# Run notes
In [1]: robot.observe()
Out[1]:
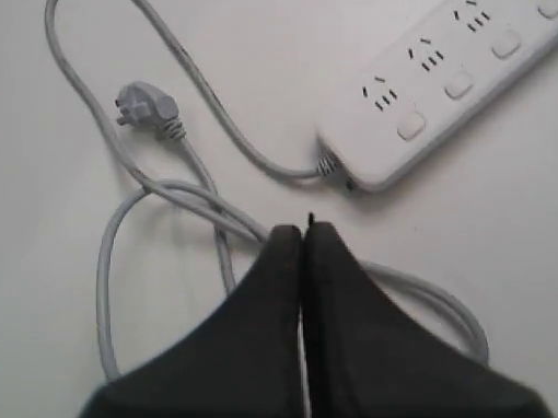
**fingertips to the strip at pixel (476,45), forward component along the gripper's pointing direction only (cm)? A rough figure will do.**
27 cm

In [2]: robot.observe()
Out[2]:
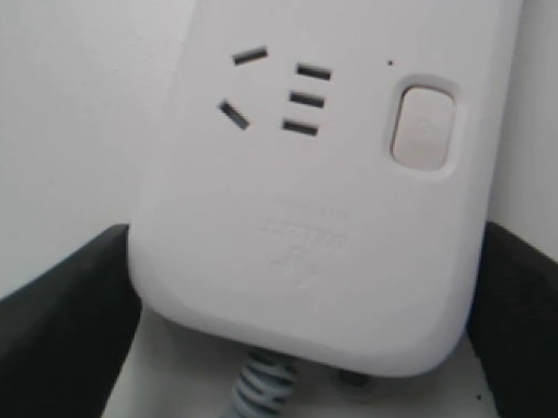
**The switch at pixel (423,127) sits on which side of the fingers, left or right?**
Right

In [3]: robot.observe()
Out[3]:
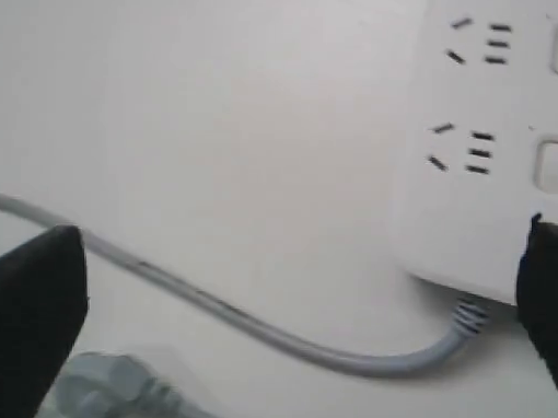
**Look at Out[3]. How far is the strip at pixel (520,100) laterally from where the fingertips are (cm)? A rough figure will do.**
8 cm to the right

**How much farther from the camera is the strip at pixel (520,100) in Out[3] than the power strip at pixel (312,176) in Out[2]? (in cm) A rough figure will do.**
9 cm

